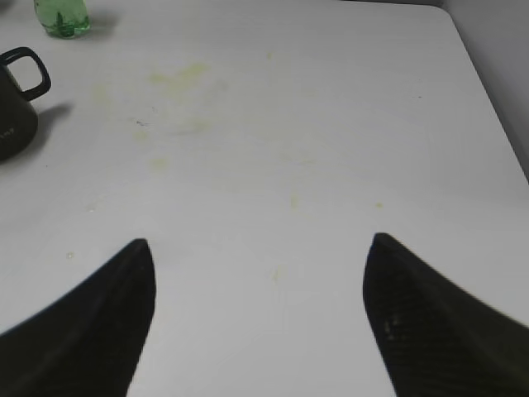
Query: Looking through the gripper camera, what's the vertical distance between the gripper's aim line and the handle?
a) up: 2.5 centimeters b) down: 2.5 centimeters
Result: a
Query: Determine the axial distance between the fingertips and the black mug.
a) 40.8 centimeters b) 57.9 centimeters c) 28.8 centimeters
Result: c
Query: Estimate the left/right move needed to align the gripper with the black mug.
a) left: 22.7 centimeters b) right: 22.7 centimeters
Result: a
Query: Check: the handle lies to the left of the end effector?
a) No b) Yes
Result: b
